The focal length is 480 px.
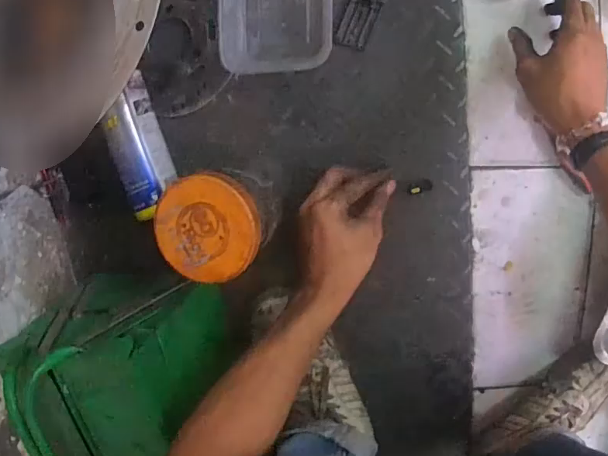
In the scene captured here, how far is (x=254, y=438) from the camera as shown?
38.6 centimetres

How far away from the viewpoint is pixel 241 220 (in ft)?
1.298

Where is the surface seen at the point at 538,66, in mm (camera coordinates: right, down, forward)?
(207, -149, 376)

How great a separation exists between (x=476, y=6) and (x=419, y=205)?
0.235m

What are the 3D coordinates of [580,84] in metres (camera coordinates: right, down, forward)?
(0.236, -0.129, 0.353)

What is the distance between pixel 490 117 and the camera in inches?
19.06

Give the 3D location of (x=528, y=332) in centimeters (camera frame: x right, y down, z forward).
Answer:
(27.9, 13.4, 54.4)

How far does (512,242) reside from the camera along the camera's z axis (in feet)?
1.711

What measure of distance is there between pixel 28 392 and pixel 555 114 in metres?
0.538

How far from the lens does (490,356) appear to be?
562 mm

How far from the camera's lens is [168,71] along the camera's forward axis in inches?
21.18

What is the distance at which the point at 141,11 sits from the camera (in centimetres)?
26.4

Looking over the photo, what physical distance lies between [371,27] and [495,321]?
1.247 feet

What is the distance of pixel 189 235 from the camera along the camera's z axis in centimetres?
41.2

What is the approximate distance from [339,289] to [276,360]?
0.101m

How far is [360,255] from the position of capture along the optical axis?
0.480 m
